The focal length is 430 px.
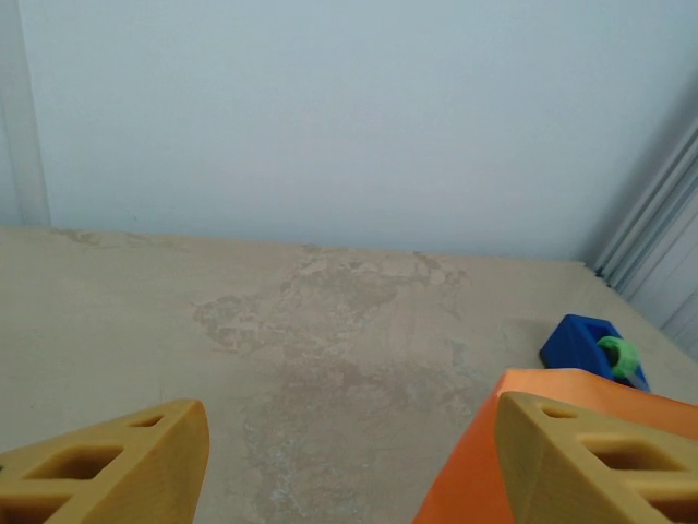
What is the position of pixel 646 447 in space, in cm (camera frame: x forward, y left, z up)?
(6.8, -4.9, -3.1)

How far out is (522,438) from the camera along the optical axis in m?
0.081

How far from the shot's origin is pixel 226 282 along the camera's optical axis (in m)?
0.480

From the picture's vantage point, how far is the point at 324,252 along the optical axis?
58.5cm

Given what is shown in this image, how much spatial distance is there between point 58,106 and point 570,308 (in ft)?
2.328

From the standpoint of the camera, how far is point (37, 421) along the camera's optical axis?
11.89 inches

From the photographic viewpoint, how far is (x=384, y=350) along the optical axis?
1.485 ft

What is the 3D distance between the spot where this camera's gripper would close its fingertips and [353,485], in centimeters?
26.6

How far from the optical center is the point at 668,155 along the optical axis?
70.9 centimetres

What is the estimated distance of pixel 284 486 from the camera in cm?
30.7

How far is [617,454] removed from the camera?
0.071 metres

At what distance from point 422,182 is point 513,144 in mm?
152

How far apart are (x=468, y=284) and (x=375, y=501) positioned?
0.362 m

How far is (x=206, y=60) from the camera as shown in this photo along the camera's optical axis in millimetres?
470

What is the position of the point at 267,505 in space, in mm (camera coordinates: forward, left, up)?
(294, 54, -172)

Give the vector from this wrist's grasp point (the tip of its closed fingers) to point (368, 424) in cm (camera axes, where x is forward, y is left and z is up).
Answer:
(27.7, -2.0, -11.0)

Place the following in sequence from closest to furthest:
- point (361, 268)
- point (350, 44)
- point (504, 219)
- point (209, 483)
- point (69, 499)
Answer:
1. point (69, 499)
2. point (209, 483)
3. point (350, 44)
4. point (361, 268)
5. point (504, 219)

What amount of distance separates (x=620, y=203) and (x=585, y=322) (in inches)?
17.21

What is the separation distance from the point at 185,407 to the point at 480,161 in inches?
25.19

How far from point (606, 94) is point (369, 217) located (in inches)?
16.04

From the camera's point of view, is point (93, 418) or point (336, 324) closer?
point (93, 418)

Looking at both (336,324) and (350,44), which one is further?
(350,44)

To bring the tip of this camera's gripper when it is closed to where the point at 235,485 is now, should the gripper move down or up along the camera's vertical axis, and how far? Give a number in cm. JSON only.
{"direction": "down", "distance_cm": 12.6}

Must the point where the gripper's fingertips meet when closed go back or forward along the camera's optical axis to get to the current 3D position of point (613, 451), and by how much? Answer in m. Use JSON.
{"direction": "back", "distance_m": 0.022}

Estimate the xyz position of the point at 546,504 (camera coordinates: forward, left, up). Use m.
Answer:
(0.072, -0.035, -0.042)

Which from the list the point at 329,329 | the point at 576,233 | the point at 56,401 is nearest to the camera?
the point at 56,401

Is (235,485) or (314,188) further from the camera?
(314,188)
